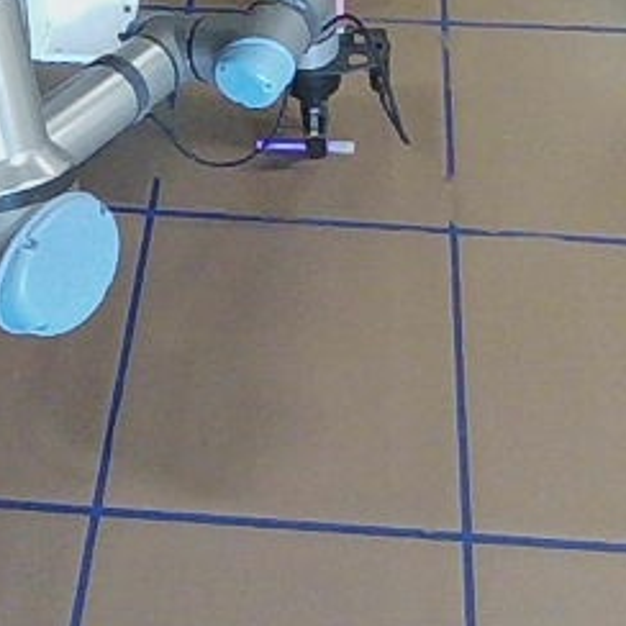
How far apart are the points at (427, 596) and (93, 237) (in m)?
0.52
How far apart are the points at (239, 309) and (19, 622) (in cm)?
42.7
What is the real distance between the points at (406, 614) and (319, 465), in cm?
18.0
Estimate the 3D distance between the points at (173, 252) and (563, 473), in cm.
53.9
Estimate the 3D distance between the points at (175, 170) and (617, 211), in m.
0.59
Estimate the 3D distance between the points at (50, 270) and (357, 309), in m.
0.53
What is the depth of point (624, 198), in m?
1.27
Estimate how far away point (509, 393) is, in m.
1.10
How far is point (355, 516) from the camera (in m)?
1.02
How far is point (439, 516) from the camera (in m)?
1.02
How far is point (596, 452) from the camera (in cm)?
106.2
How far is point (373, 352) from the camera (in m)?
1.14
